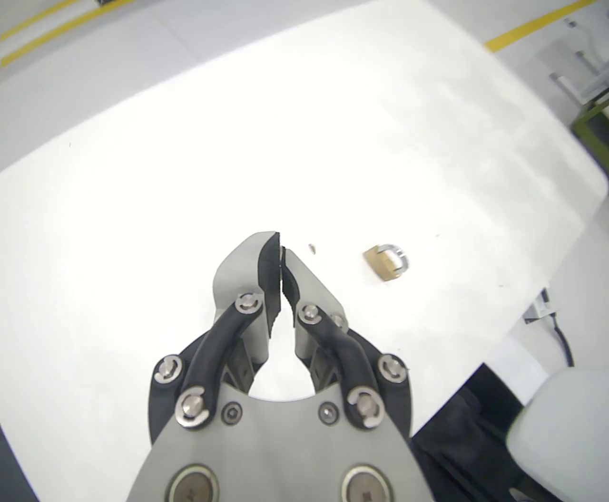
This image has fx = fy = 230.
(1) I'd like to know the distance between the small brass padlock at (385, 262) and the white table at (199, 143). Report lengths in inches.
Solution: approx. 11.6 in
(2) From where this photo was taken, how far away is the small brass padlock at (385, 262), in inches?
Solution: approx. 10.3 in
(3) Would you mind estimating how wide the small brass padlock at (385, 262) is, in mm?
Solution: approx. 41 mm
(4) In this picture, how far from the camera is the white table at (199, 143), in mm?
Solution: approx. 313 mm
